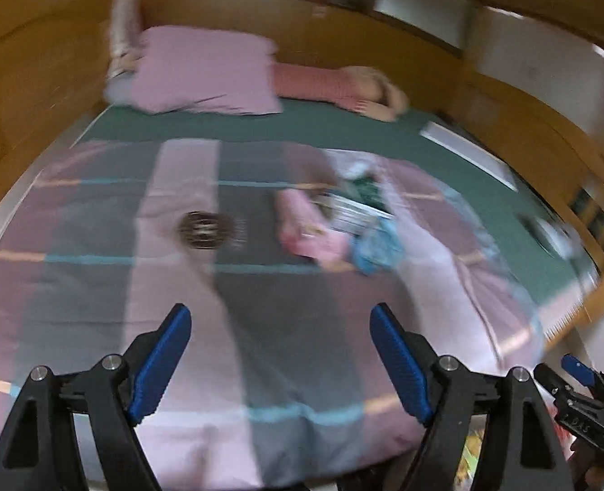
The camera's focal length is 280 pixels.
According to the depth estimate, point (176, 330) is 90 millimetres from the camera.
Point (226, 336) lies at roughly 290 millimetres from the camera.
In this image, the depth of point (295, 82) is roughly 965 millimetres.
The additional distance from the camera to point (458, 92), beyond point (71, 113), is 945 millimetres.
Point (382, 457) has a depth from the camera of 240 millimetres.
